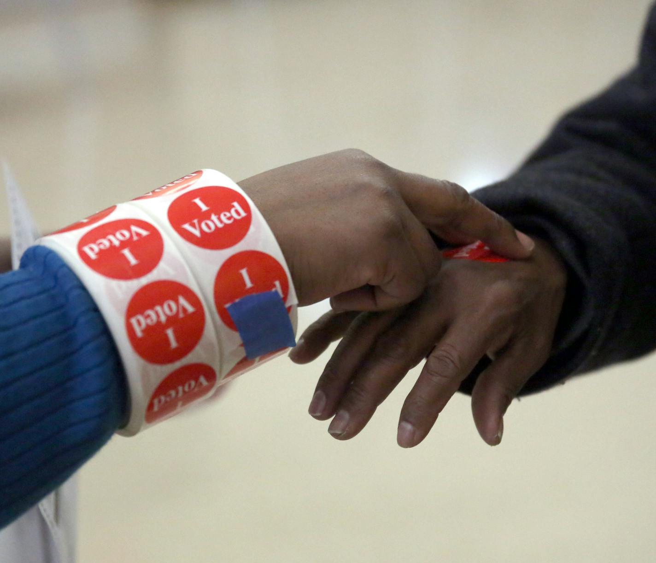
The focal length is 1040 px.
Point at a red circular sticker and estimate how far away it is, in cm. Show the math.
Position in the image: (122, 248)
Edge pixels: (77, 251), (163, 246)
Apparent size = √((163 - 77)² + (251 - 246)²) = 86 px
Real size ≈ 3.9 cm
Depth = focal length · real size / apparent size = 1040 · 3.9 / 86 = 47.2 cm
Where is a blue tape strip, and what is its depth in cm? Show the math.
Position in the image: (262, 323)
Edge pixels: (244, 296), (279, 349)
Apparent size = √((279 - 244)² + (349 - 296)²) = 64 px
Real size ≈ 2.9 cm
Depth = focal length · real size / apparent size = 1040 · 2.9 / 64 = 47.1 cm
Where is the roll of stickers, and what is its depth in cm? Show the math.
Position in the image: (183, 290)
Edge pixels: (153, 191), (210, 394)
Apparent size = √((210 - 153)² + (394 - 191)²) = 211 px
Real size ≈ 9.6 cm
Depth = focal length · real size / apparent size = 1040 · 9.6 / 211 = 47.3 cm
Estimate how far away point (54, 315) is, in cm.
44.8
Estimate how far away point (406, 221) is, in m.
0.523
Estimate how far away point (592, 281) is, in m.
0.609
